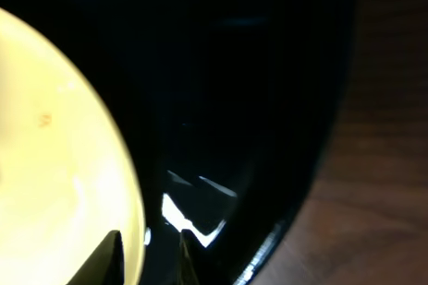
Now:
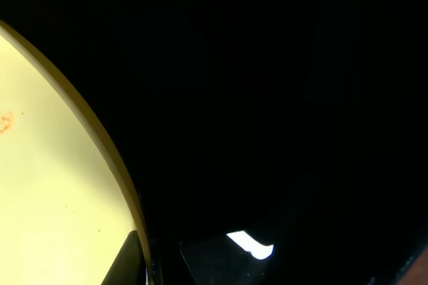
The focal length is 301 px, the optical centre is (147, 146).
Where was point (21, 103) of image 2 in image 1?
[64, 104]
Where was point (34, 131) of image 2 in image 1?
[70, 123]
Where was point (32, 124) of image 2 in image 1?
[70, 118]
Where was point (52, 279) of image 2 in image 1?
[70, 241]
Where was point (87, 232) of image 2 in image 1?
[101, 201]
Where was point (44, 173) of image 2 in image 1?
[74, 155]
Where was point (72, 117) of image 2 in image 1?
[99, 114]
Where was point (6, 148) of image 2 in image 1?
[48, 135]
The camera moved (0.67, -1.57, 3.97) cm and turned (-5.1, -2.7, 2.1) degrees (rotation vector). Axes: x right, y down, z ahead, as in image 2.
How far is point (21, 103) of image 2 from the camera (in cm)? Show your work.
Match in image 1: (64, 104)
Lens distortion: small
Corrected for the turn = (64, 104) rotated by (5.1, 2.7, -2.1) degrees = (76, 80)
Parallax in x = 76 − 21 = 55 px
Pixels from centre = 76 − 147 = -71 px
Depth = (focal length × move right − pixels from centre × move ahead) / parallax = (301 × 0.67 − (-71) × 3.97) / 55 = (201.67 − (-281.87)) / 55 = 483.54 / 55 = 8.8 cm
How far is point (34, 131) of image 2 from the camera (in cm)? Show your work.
Match in image 1: (70, 123)
Lens distortion: small
Corrected for the turn = (70, 123) rotated by (5.1, 2.7, -2.1) degrees = (83, 99)
Parallax in x = 83 − 34 = 49 px
Pixels from centre = 83 − 147 = -64 px
Depth = (focal length × move right − pixels from centre × move ahead) / parallax = (301 × 0.67 − (-64) × 3.97) / 49 = (201.67 − (-254.08)) / 49 = 455.75 / 49 = 9.3 cm
